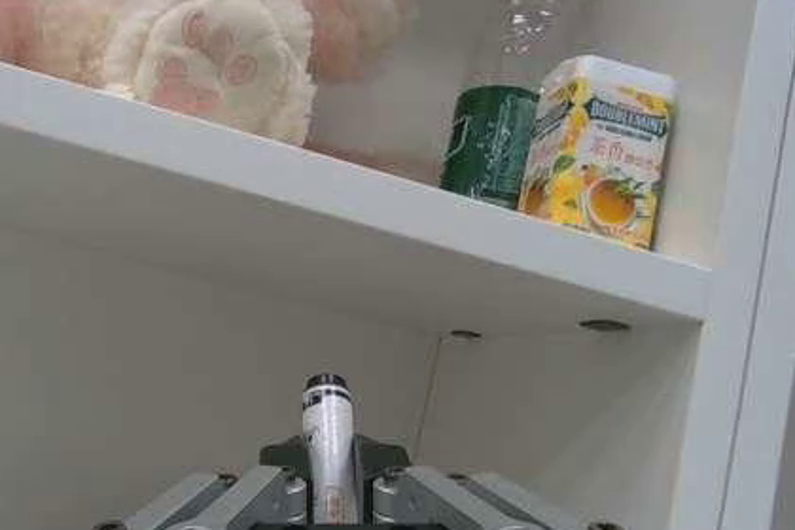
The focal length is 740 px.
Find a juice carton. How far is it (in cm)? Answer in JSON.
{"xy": [602, 123], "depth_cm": 27.8}
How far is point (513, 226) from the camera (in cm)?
23.2
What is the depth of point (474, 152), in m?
0.341
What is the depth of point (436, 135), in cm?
48.1
